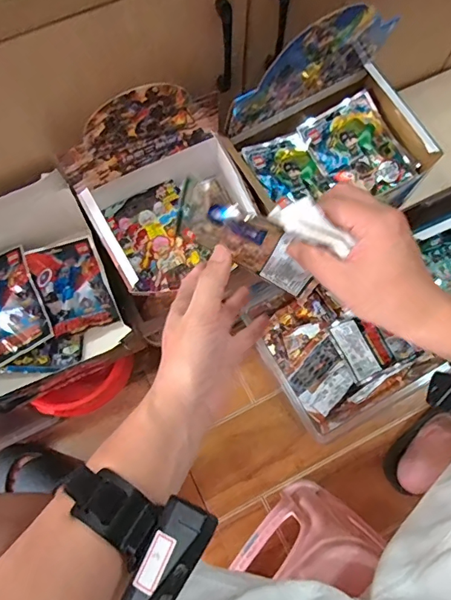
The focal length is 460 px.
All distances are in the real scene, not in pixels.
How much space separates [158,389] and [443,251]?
2.295 feet

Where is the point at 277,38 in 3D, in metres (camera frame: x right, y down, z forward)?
(0.062, -0.315, 0.554)

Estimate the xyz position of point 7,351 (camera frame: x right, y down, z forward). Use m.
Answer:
(-0.301, 0.071, 0.636)

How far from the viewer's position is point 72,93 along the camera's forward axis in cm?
53.3

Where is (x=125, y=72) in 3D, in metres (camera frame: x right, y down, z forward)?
(-0.113, -0.258, 0.521)

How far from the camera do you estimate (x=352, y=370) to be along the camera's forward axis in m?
0.812

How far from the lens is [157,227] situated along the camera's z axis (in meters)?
0.653

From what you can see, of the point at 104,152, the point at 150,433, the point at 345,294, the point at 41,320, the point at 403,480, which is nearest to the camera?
the point at 150,433

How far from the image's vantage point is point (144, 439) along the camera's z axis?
326 mm

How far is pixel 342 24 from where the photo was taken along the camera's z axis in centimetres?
52.1

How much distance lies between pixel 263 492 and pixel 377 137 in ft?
2.036

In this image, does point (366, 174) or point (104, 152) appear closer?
point (104, 152)

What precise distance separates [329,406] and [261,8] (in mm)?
615

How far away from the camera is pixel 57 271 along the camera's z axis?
2.219 ft

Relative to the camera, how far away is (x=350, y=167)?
0.677 m

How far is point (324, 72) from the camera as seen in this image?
608 mm

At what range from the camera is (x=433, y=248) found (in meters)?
0.859

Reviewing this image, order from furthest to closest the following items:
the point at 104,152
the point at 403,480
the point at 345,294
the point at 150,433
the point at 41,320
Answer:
1. the point at 403,480
2. the point at 41,320
3. the point at 104,152
4. the point at 345,294
5. the point at 150,433

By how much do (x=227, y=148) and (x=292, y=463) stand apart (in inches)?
22.09

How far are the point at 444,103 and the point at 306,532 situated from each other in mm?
703

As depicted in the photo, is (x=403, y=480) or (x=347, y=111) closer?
(x=347, y=111)

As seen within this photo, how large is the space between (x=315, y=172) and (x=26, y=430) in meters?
0.679

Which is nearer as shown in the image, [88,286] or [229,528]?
[88,286]
